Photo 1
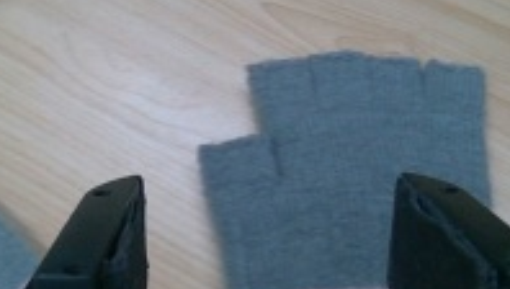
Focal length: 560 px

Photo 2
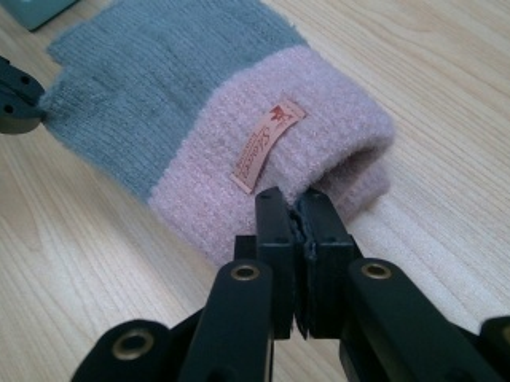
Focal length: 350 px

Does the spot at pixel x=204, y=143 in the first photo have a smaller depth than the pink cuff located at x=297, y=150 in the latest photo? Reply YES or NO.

NO

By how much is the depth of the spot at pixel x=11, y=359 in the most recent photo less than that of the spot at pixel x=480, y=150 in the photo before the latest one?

72 mm

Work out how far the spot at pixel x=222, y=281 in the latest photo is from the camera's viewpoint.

66 mm

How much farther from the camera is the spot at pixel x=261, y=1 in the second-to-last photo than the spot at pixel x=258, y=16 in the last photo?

112 mm

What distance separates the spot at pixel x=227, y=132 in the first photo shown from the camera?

232 mm

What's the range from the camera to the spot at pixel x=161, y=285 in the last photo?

155 mm

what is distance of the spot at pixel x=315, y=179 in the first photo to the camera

207 mm

